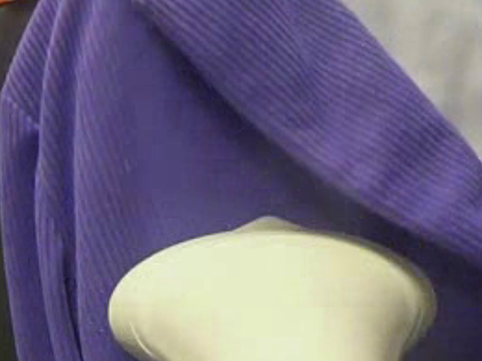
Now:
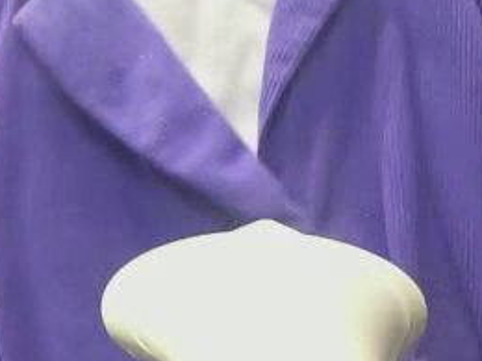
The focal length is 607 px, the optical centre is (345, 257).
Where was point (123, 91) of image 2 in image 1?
[317, 102]
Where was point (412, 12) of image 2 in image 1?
out of view
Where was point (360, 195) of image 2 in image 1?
out of view
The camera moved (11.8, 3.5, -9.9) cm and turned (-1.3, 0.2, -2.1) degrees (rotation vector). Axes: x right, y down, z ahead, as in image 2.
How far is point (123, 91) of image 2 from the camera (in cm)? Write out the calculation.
In image 1: (317, 102)
Lens distortion: too large to triangulate
Depth ≈ 31.3 cm
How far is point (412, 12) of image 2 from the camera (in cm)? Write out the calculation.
In image 1: out of view, so can't triangulate
Depth ≈ 35.2 cm
